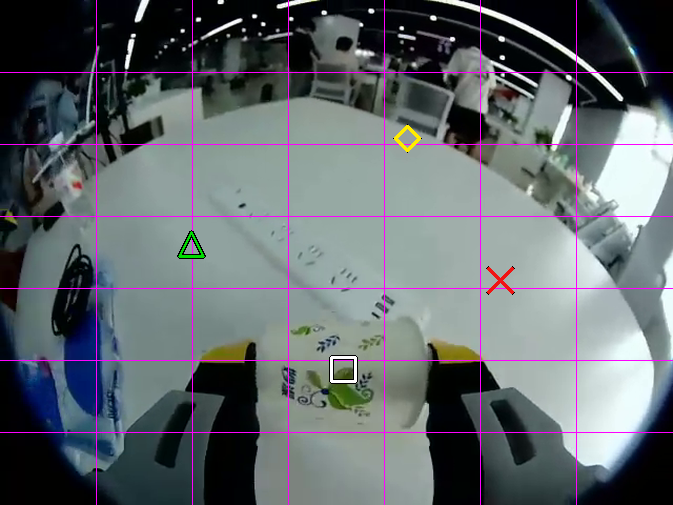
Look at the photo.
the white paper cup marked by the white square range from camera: 8.4 centimeters
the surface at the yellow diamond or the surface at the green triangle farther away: the surface at the yellow diamond
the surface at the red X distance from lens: 22.5 centimeters
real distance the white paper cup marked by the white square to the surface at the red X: 24.3 centimeters
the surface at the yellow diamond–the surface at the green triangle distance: 54.8 centimeters
